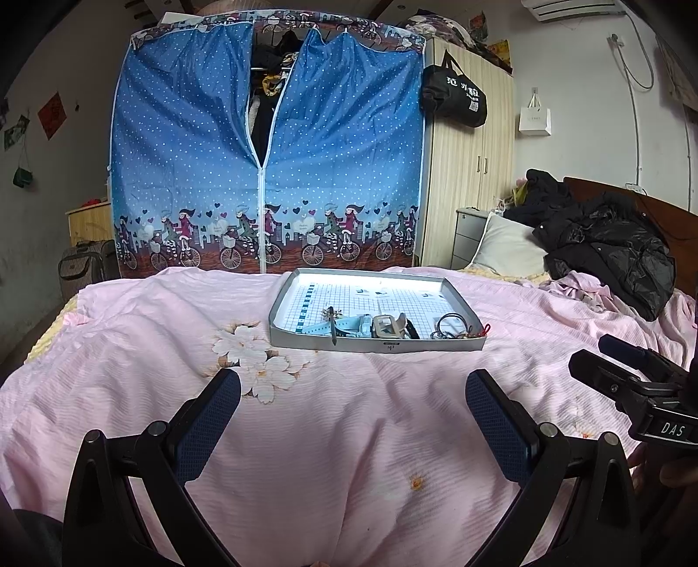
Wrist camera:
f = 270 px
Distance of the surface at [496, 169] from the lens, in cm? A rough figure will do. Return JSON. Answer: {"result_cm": 135}
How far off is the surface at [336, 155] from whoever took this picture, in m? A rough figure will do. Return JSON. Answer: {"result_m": 1.03}
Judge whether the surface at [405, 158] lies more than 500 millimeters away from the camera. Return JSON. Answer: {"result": true}
